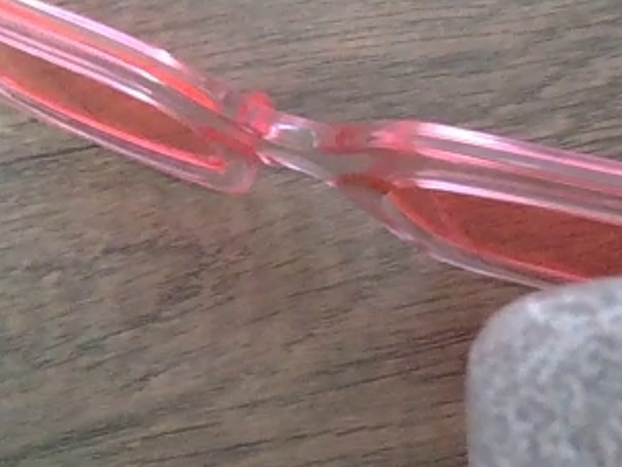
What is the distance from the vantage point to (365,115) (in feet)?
0.449

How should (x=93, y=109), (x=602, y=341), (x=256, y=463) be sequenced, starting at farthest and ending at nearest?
(x=93, y=109) → (x=256, y=463) → (x=602, y=341)

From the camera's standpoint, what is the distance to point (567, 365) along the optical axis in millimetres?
35

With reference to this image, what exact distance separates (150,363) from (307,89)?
0.052 meters

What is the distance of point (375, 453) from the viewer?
11.6 cm

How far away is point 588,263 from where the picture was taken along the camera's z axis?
0.119 m

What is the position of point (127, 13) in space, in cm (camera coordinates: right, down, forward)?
(-3.2, -3.9, 15.3)

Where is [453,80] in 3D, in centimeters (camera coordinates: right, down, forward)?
(2.4, -2.6, 13.6)

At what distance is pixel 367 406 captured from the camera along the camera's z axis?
11.9 cm

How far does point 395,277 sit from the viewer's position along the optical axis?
12.6cm

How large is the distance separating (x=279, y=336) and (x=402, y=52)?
5.3 centimetres

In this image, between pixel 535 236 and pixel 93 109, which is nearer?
pixel 535 236

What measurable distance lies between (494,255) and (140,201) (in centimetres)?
5.9

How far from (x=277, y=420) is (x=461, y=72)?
0.065m

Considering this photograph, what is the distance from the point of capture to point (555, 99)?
0.131 meters

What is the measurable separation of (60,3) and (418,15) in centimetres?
6.5

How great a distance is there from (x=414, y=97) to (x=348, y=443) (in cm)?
5.8

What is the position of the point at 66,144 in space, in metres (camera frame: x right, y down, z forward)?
(-0.041, -0.015, 0.146)

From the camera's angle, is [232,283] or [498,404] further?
[232,283]

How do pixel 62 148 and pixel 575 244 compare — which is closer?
pixel 575 244

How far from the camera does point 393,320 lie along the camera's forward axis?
0.123 metres

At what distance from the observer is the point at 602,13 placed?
0.444ft

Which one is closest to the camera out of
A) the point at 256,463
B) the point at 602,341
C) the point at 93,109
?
the point at 602,341
